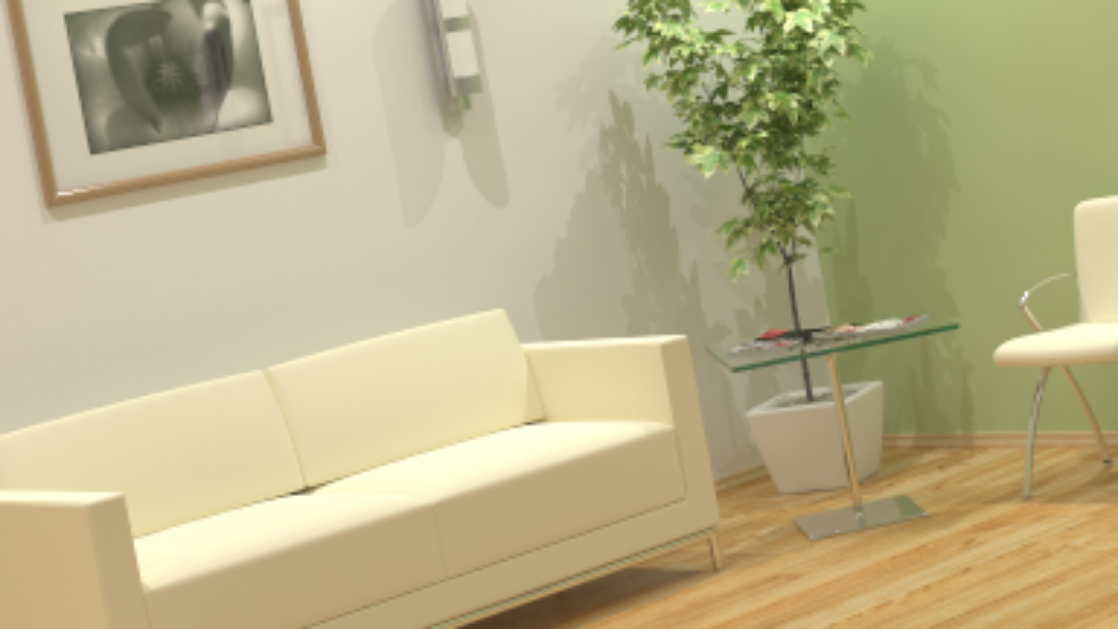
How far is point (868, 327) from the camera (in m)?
8.34
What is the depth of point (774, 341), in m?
8.41
